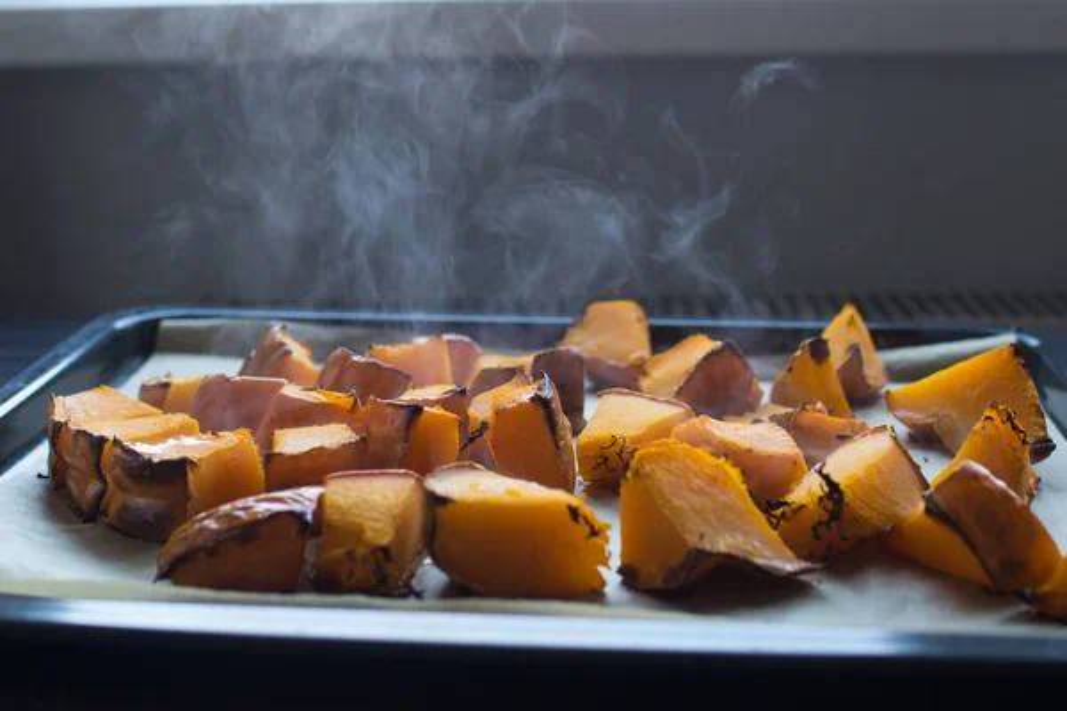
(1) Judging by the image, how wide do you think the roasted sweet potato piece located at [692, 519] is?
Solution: 0.042 meters
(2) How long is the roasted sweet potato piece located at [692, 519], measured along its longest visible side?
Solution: 0.060 meters
